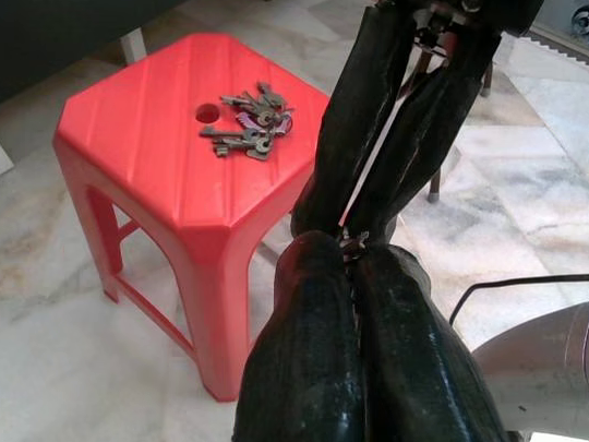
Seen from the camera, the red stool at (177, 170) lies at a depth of 46.5 cm.
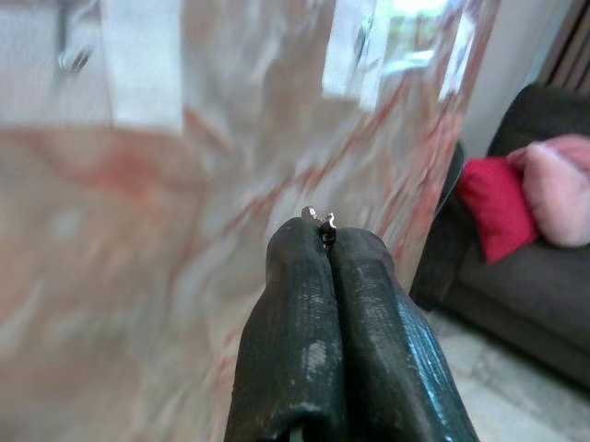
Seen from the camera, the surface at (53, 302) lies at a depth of 14.0 cm.
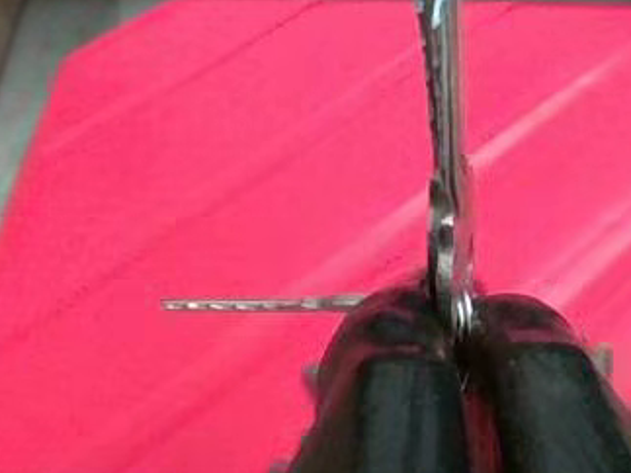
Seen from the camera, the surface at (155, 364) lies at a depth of 21.4 cm.
